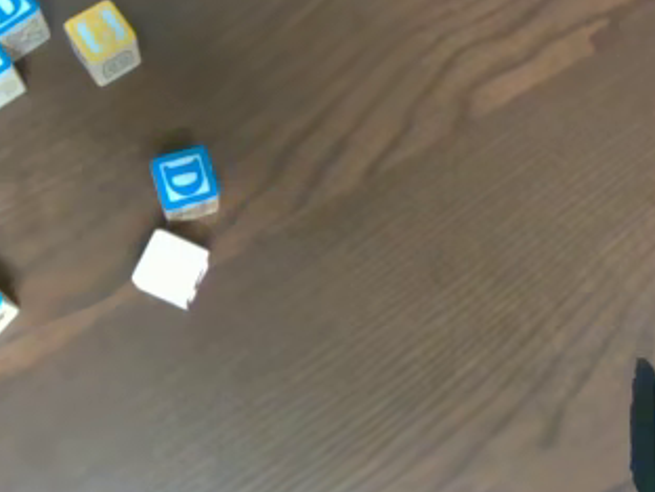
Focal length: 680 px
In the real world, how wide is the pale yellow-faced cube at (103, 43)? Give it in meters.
0.03 m.
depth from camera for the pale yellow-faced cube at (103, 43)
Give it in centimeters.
39 cm.
